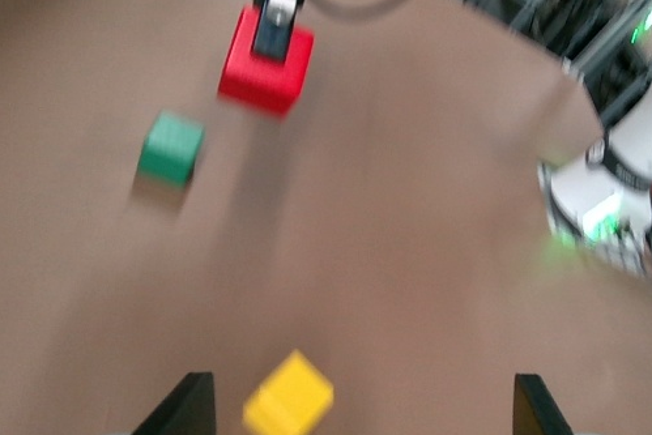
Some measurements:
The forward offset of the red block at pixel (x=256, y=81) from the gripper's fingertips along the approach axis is 22.9 centimeters.
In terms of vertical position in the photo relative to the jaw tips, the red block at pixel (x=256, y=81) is further up.
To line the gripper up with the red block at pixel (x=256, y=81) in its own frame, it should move 9.7 centimeters to the left and 12.6 centimeters up.
